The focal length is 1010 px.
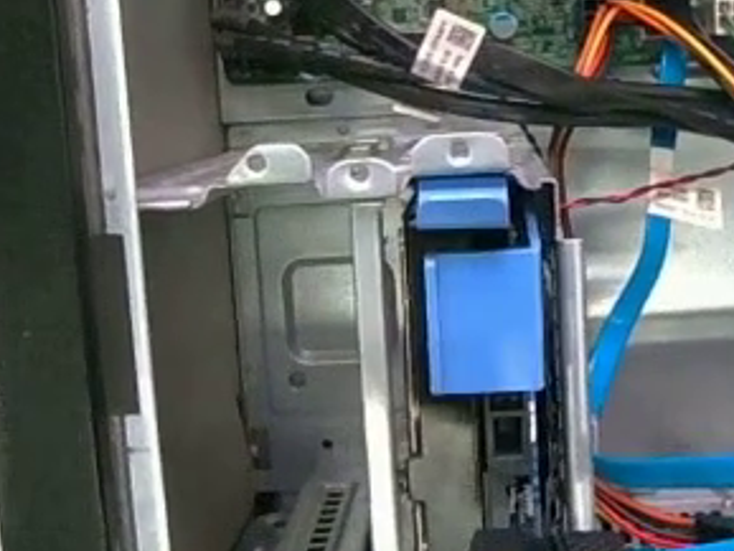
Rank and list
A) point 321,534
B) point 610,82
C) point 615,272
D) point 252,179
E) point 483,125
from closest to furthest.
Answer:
point 252,179 < point 610,82 < point 483,125 < point 321,534 < point 615,272

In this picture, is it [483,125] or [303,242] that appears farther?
[303,242]

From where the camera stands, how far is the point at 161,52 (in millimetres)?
263

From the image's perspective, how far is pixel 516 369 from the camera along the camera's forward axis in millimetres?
186

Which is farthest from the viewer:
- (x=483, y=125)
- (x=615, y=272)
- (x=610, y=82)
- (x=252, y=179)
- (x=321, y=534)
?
(x=615, y=272)

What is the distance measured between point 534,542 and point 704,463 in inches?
3.52

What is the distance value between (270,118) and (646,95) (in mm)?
130

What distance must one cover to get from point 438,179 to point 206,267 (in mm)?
145

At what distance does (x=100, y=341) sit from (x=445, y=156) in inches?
2.67

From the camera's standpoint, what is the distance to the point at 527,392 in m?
0.190

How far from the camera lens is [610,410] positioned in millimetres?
349

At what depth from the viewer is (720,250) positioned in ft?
1.097

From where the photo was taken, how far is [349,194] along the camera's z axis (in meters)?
0.182

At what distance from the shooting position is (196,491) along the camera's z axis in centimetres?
28.0

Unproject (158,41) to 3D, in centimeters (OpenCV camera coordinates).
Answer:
(-5.3, -6.0, 26.0)

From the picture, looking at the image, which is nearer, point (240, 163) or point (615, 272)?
point (240, 163)

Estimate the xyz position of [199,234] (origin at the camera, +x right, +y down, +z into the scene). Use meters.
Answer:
(-0.049, -0.013, 0.309)

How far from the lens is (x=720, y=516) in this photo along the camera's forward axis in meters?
0.326

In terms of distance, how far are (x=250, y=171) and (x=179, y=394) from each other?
105 mm

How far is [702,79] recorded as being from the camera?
274 mm

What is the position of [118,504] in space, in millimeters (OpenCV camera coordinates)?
(-43, 40, 186)

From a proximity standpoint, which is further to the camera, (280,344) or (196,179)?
(280,344)

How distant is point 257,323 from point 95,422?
171 mm
